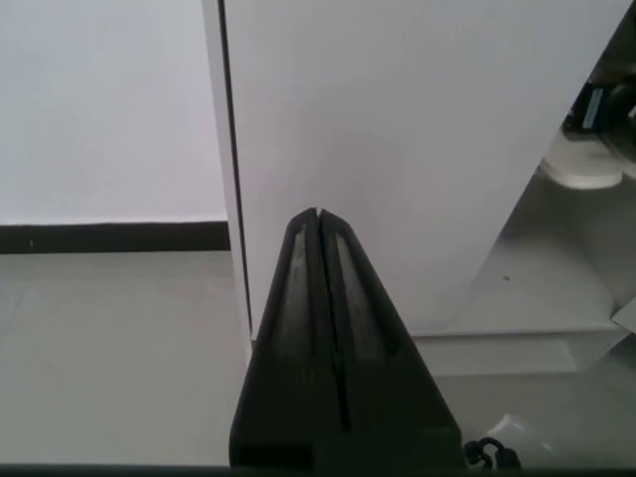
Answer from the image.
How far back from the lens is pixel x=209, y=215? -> ~57.2 cm
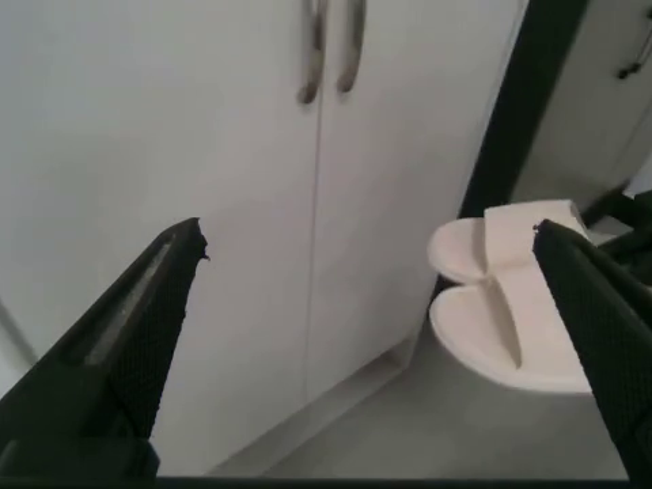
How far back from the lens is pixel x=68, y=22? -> ~14.9 cm
